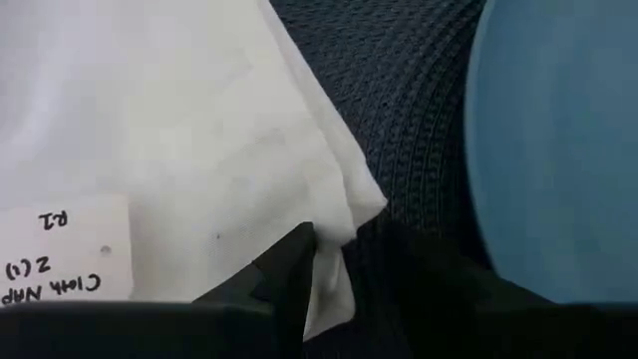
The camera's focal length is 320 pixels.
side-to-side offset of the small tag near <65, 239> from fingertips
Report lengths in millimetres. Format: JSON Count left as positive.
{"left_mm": 92}
